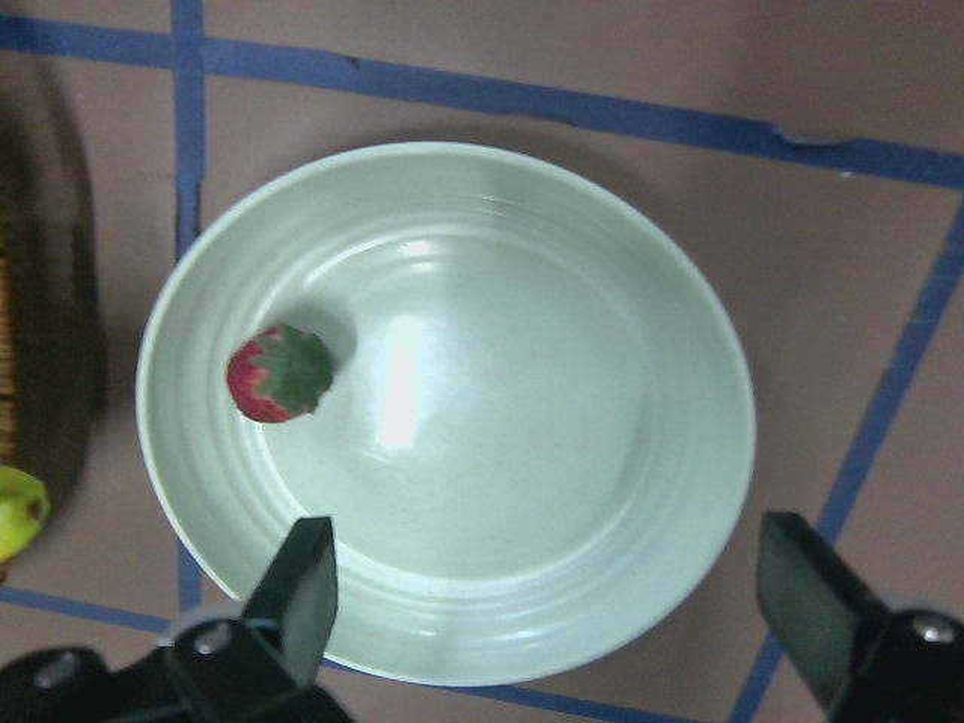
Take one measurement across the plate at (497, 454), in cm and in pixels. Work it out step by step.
Physical span: about 19.4 cm
Edge pixels: (197, 241), (696, 583)
Span in the image = sqrt((696 - 197)^2 + (583 - 241)^2) = 605 px
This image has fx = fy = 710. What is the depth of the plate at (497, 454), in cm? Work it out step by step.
Distance = focal length * physical span / span in the image = 710 * 19.4 / 605 = 22.8 cm
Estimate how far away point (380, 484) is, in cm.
25.8
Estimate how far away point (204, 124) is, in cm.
21.8
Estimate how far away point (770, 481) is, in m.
0.249
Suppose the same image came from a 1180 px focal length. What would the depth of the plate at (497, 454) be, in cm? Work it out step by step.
Distance = focal length * physical span / span in the image = 1180 * 19.4 / 605 = 37.8 cm
